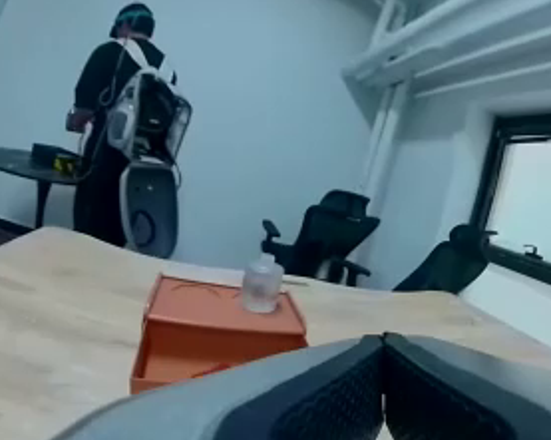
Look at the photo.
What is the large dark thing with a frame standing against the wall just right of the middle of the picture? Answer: It is a black office chair.
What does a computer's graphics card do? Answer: It produces the images that are shown on the computer's screen.
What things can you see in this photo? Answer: A person, office chairs, tables, an orange box, a bottle, pipes, a window and a gripper.
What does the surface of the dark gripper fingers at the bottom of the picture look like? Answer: The dark fingers have a fine, bumpy or mesh-like texture.
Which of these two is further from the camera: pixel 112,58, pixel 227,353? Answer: Pixel 112,58.
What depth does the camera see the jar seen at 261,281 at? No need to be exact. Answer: 50 cm.
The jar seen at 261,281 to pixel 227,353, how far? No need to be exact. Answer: 12 cm.
